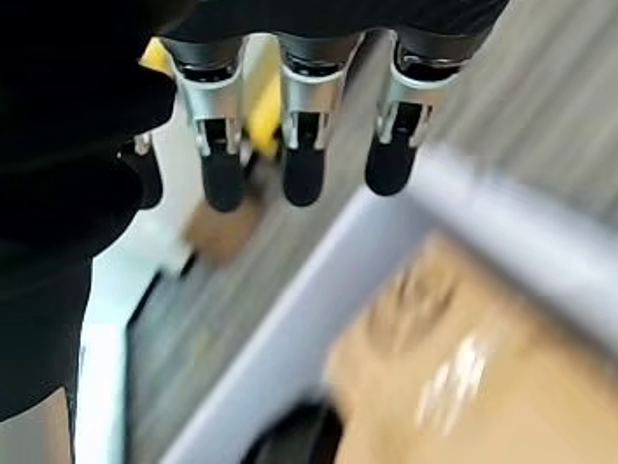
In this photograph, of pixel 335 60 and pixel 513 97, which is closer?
pixel 335 60

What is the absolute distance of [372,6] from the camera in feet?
0.342

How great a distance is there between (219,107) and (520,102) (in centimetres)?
75.8

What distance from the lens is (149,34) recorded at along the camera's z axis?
69mm

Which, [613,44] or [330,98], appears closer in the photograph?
[330,98]

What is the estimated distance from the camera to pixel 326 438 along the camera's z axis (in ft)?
1.310

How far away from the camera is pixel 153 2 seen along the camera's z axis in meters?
0.067

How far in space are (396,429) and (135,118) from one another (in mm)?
317

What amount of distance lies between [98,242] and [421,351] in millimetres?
311

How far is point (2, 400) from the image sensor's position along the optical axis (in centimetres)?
8.0

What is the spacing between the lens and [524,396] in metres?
0.287

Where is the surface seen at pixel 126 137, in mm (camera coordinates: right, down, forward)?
(-23, -12, 71)

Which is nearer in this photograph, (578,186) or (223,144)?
(223,144)

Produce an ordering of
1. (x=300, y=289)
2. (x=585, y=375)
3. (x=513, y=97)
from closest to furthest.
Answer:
(x=585, y=375), (x=300, y=289), (x=513, y=97)

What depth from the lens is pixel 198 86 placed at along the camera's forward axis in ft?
0.515

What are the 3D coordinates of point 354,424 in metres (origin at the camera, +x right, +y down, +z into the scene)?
(0.032, 0.134, 0.375)

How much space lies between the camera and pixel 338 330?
1.467 ft

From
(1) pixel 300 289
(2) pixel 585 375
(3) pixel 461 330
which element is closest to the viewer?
(2) pixel 585 375

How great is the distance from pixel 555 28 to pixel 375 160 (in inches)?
30.61

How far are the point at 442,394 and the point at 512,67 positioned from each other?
68.1 centimetres

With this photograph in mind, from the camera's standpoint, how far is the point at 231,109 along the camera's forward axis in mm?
170

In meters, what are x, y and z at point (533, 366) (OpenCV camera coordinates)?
(0.117, 0.071, 0.291)

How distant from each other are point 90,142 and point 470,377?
29.5cm
